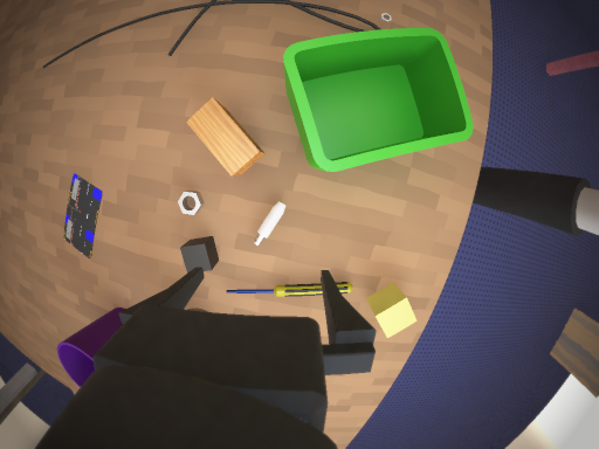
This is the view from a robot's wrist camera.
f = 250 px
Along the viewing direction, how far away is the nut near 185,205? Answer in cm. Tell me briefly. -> In camera coordinates, the nut near 185,205 has a depth of 20.5 cm.
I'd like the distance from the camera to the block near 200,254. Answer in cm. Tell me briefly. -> The distance between the lens and the block near 200,254 is 19.6 cm.
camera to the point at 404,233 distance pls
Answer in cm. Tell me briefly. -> The point at 404,233 is at a depth of 22.2 cm.
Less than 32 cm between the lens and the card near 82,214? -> Yes.
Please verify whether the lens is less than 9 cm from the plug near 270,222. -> No.
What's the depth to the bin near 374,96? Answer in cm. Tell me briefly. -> Measured from the camera, the bin near 374,96 is 19.0 cm away.
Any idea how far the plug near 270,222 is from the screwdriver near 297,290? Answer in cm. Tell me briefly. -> The estimated distance from the screwdriver near 297,290 to the plug near 270,222 is 6.6 cm.
